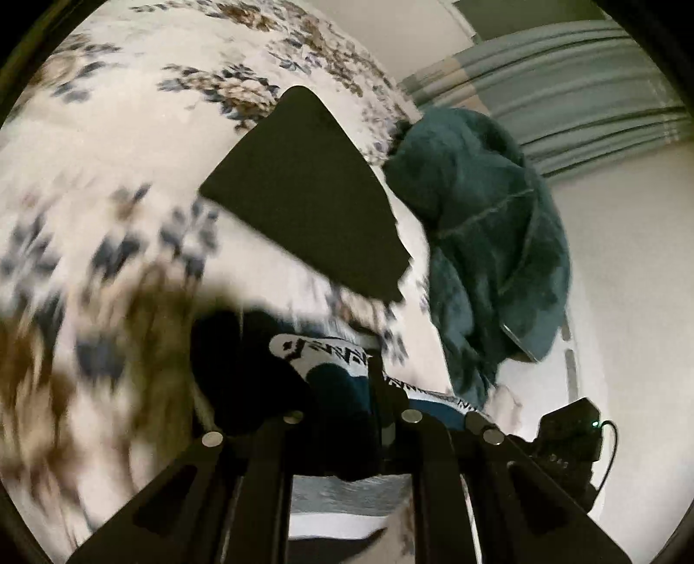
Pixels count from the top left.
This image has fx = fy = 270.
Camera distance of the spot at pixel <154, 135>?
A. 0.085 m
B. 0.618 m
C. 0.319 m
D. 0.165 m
D. 0.165 m
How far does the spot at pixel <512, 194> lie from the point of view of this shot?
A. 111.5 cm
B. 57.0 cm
B. 57.0 cm
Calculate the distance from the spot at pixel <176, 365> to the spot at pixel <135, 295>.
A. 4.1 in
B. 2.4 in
B. 2.4 in
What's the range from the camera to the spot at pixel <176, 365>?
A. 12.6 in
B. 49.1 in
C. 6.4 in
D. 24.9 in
C. 6.4 in
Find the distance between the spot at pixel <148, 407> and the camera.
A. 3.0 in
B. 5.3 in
B. 5.3 in
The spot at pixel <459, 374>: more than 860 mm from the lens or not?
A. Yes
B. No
B. No
